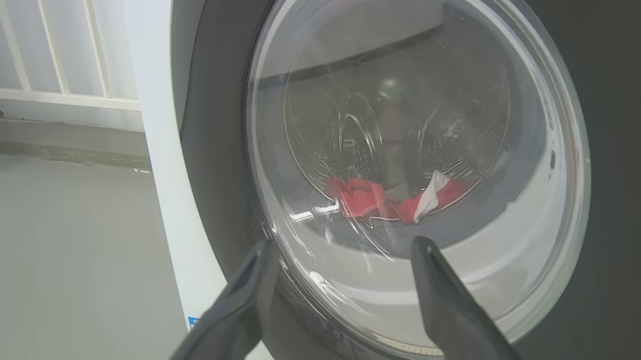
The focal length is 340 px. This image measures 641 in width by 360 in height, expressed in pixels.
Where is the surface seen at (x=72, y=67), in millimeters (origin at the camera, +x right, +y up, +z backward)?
(-884, 402, -1273)

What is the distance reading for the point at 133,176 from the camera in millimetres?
1357

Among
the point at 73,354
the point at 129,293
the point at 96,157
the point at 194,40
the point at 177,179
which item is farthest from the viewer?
the point at 96,157

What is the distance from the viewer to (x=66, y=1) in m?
1.184

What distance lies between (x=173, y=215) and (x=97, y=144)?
1049 mm

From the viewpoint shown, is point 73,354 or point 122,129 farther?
point 122,129

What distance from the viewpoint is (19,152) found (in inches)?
53.74

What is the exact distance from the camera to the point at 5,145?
1.319m

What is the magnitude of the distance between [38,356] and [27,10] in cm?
117.1

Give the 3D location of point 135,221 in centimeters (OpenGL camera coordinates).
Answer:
(-57.4, -13.2, -106.1)

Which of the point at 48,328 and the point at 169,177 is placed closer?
the point at 169,177

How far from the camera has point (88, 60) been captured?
4.129 feet

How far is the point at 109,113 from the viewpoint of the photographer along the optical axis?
53.76 inches

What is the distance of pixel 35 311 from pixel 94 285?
0.395 ft

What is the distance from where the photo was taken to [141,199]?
1.190m

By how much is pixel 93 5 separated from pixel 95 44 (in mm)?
119

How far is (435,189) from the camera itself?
456mm

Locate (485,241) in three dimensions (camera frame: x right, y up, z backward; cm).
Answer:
(20.1, -7.5, -38.2)

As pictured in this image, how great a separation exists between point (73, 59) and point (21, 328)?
0.969m

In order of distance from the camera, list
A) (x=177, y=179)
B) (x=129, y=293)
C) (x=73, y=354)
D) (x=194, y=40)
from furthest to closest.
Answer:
(x=129, y=293) > (x=73, y=354) > (x=177, y=179) > (x=194, y=40)

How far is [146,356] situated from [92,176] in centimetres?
95.7

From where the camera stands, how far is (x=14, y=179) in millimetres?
1290

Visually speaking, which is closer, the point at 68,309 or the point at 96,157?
the point at 68,309
